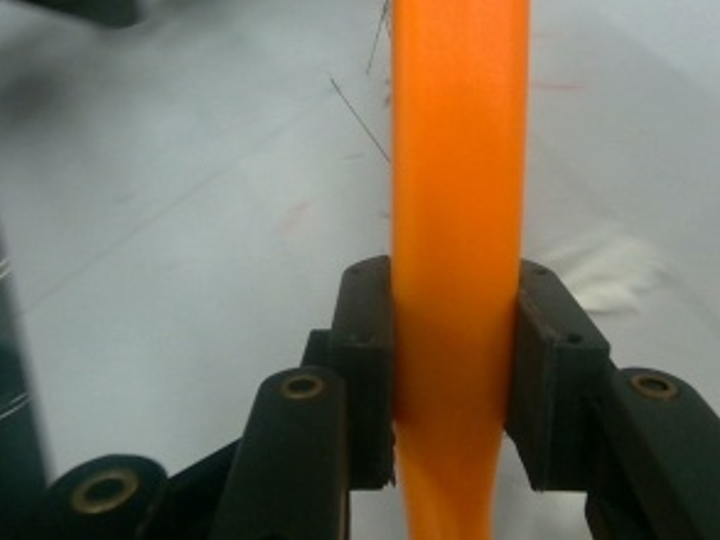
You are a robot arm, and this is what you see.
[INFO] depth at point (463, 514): 3.7 in
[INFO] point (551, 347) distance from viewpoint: 2.9 in
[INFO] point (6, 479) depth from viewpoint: 11.4 in
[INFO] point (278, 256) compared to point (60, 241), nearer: Point (278, 256)
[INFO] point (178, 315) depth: 7.6 in
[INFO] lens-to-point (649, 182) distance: 6.0 in
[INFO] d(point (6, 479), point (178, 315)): 7.1 in
